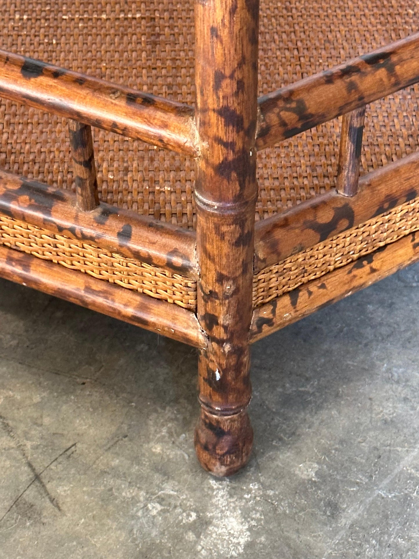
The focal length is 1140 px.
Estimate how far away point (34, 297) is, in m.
0.922
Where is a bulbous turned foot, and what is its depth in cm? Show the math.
Pixel: (223, 442)
Edge pixels: (222, 476), (224, 415)
Size in pixels = √((224 - 222)² + (476 - 415)²) = 61 px
Physical size ≈ 4.0 cm
Depth = focal length × physical size / size in pixels = 1140 × 4.0 / 61 = 74.8 cm
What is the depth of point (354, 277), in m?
0.759
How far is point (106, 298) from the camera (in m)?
0.736
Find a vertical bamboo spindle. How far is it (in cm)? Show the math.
Pixel: (83, 165)
Edge pixels: (78, 122), (88, 211)
Size in pixels = √((88 - 78)² + (211 - 122)²) = 90 px
Physical size ≈ 5.3 cm
Depth = focal length × physical size / size in pixels = 1140 × 5.3 / 90 = 67.1 cm
